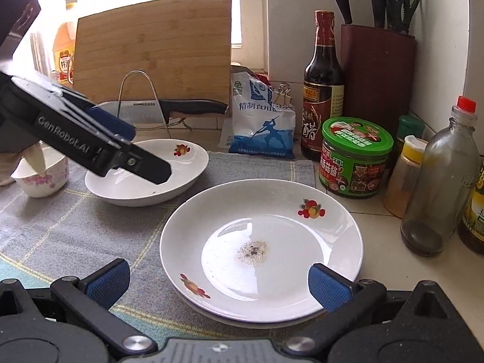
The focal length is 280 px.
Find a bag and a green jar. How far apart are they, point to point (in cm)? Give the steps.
Bag: pixel (263, 124), depth ≈ 44.1 cm
Green jar: pixel (356, 147), depth ≈ 30.7 cm
Gap in the image plane ≈ 11.4 cm
Depth gap = 44.1 - 30.7 = 13.4 cm
Total distance = sqrt(gap in the image plane^2 + depth gap^2) = sqrt(11.4^2 + 13.4^2) = 17.6 cm
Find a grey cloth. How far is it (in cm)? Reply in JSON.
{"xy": [64, 233], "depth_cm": 31.5}
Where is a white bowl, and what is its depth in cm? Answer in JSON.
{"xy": [240, 246], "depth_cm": 27.8}
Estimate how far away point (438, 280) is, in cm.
21.5
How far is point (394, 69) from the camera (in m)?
0.324
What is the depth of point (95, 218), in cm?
33.8
